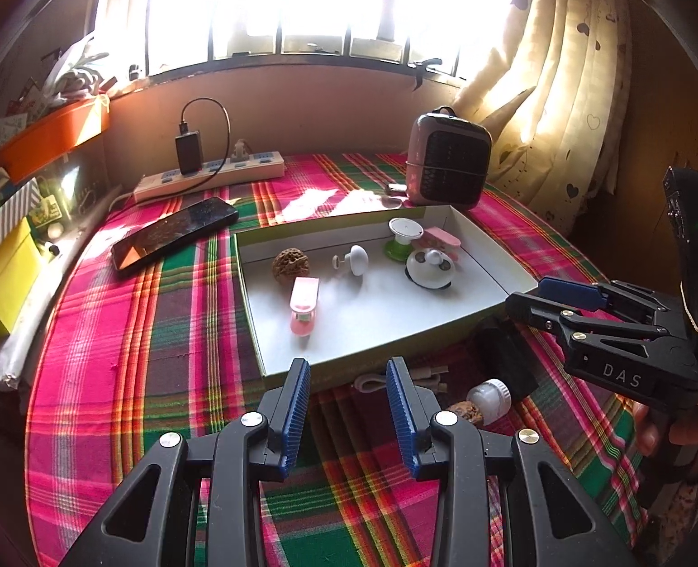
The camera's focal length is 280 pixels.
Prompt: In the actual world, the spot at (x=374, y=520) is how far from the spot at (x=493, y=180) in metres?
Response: 0.720 metres

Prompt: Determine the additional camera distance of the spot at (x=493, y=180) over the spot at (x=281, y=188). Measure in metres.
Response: 0.223 metres

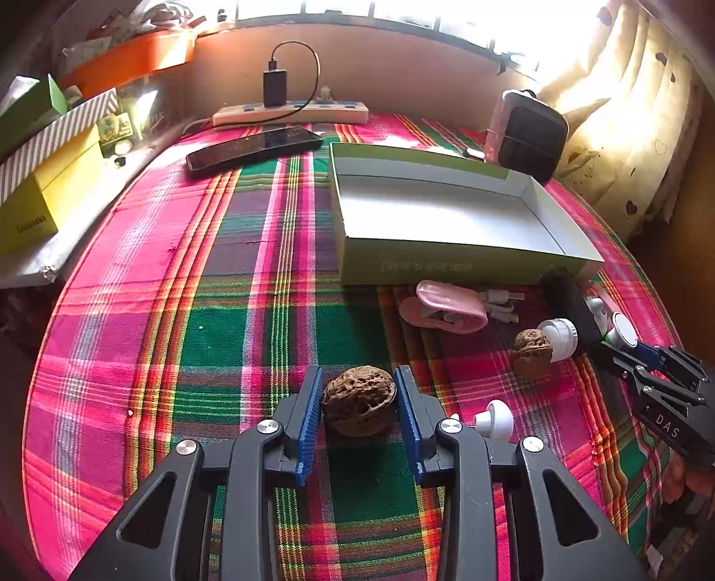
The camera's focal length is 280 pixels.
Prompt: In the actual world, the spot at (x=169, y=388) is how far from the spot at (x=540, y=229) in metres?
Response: 0.350 metres

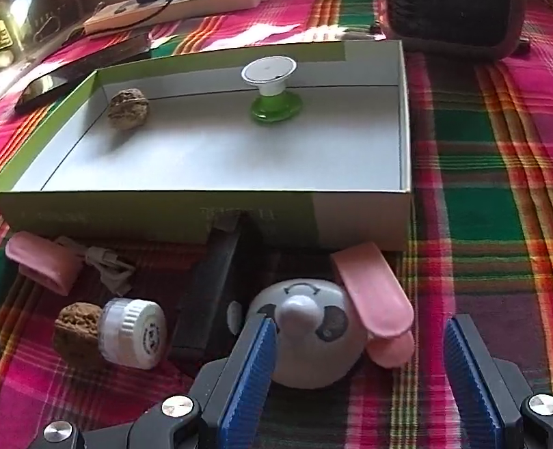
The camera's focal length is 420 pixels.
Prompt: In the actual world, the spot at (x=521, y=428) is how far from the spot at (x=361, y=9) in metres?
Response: 0.432 metres

